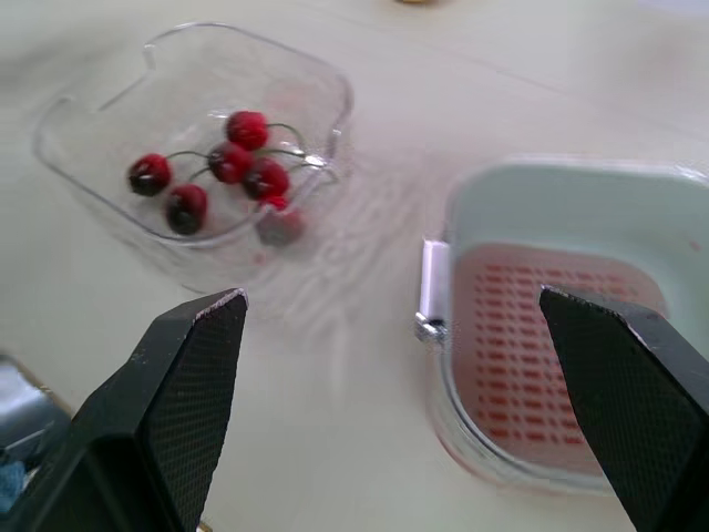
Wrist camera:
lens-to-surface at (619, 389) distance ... 7.4 centimeters
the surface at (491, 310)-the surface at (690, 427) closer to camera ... The surface at (690, 427)
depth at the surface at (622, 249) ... 24.8 centimeters
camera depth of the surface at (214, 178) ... 31.2 centimeters
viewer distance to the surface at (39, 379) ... 24.7 centimeters
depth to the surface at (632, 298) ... 24.5 centimeters
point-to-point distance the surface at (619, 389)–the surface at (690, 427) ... 1.5 centimeters
